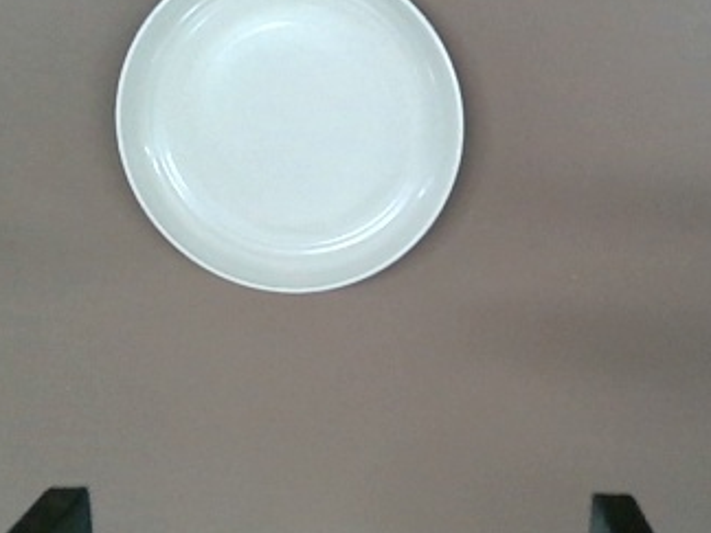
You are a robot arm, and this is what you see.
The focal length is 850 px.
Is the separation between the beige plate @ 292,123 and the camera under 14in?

no

